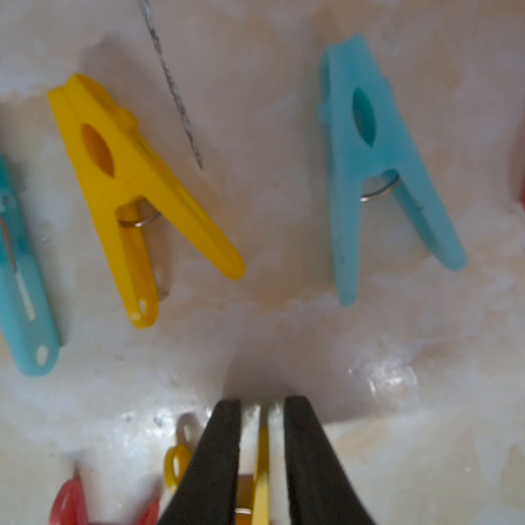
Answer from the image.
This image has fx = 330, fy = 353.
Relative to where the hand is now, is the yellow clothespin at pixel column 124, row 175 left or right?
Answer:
That's left.
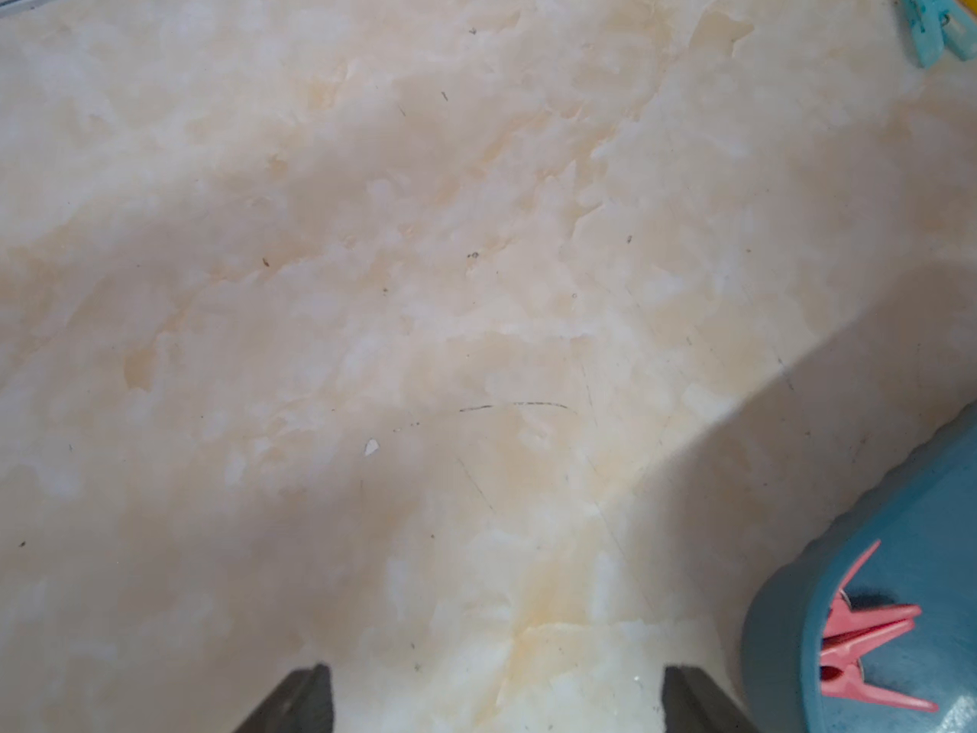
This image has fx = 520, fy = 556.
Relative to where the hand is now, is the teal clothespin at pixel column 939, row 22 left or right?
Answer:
That's right.
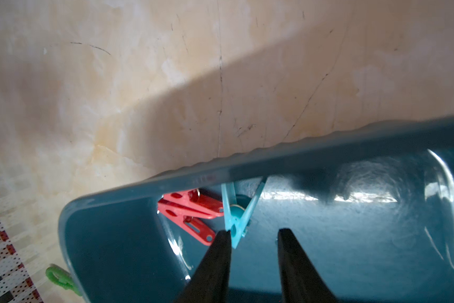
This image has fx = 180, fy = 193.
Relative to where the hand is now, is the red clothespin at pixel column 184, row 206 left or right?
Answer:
That's left.
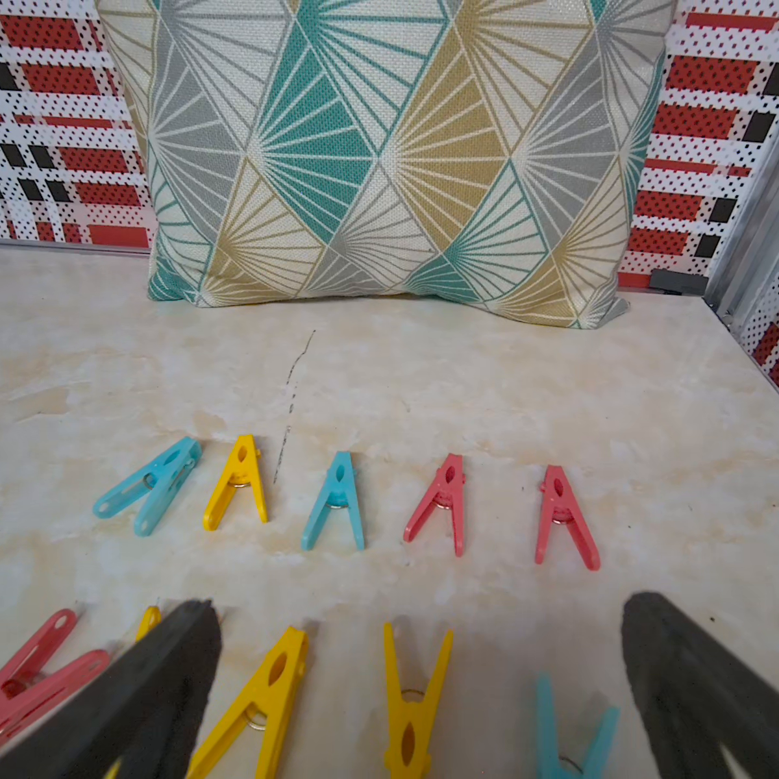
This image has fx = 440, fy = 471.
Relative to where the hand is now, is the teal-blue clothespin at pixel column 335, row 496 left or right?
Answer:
That's left.
